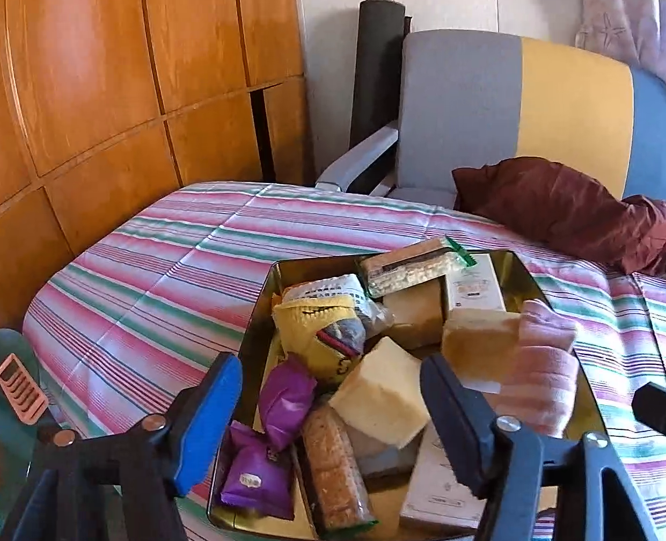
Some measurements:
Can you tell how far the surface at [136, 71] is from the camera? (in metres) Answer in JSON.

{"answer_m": 0.61}

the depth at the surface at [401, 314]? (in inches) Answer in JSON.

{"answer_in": 12}

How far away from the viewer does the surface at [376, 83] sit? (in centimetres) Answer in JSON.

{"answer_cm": 98}

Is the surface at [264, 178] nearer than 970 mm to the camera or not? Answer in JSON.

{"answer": false}

